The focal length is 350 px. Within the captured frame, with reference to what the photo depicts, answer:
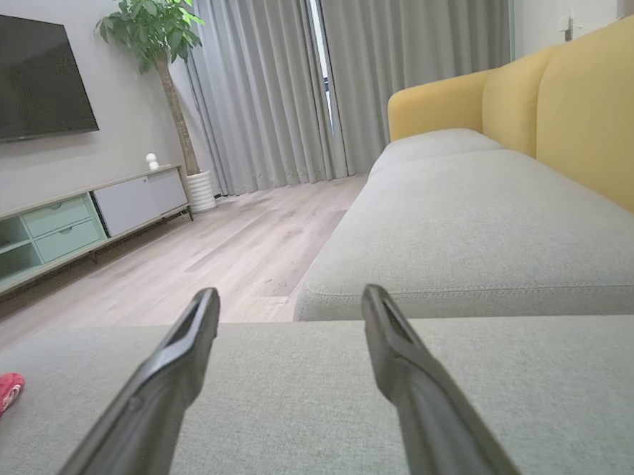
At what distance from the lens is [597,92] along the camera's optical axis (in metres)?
0.846

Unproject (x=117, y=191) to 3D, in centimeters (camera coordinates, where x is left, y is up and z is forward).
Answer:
(132.5, 30.6, 227.6)

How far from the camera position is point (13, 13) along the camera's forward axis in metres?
2.096

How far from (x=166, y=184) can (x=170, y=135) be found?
2.818 feet

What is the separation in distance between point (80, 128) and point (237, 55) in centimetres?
177.5

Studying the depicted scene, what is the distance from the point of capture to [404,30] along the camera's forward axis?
10.376 feet

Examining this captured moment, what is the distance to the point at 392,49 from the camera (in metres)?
3.225

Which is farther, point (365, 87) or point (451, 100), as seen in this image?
point (365, 87)

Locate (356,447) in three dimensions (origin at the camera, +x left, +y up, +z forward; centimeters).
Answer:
(-2.5, -13.3, 21.5)

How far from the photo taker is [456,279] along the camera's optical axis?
0.504m

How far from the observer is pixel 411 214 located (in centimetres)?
74.0

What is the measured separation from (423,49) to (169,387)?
3.604 m

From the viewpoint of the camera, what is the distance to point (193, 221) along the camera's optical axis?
3.030 metres

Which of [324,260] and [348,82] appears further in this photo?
[348,82]

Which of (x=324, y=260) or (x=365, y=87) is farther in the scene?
(x=365, y=87)

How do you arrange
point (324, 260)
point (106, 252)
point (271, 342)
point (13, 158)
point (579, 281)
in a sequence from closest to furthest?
point (271, 342) < point (579, 281) < point (324, 260) < point (13, 158) < point (106, 252)

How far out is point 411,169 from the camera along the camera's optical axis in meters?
1.217

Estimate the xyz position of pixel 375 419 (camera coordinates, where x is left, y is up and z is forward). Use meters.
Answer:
(-0.040, -0.124, 0.236)

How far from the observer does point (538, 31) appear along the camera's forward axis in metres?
2.256

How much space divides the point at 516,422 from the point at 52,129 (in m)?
2.799

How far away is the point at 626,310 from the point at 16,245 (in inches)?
89.62

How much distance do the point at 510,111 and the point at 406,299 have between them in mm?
1426

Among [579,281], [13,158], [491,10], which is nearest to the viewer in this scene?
[579,281]
